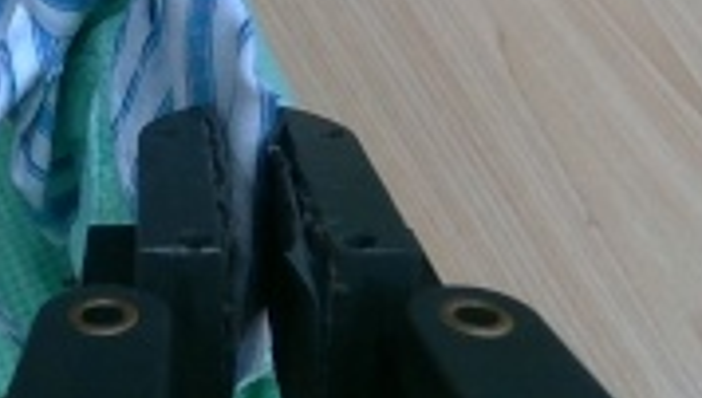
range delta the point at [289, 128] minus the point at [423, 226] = -12.9 cm
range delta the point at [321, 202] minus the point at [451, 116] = -15.6 cm
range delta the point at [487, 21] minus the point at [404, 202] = 3.5 cm
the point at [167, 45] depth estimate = 9.0 cm
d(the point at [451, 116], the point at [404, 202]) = 3.1 cm
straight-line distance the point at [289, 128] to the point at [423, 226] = 13.2 cm
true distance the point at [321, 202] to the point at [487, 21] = 18.6 cm
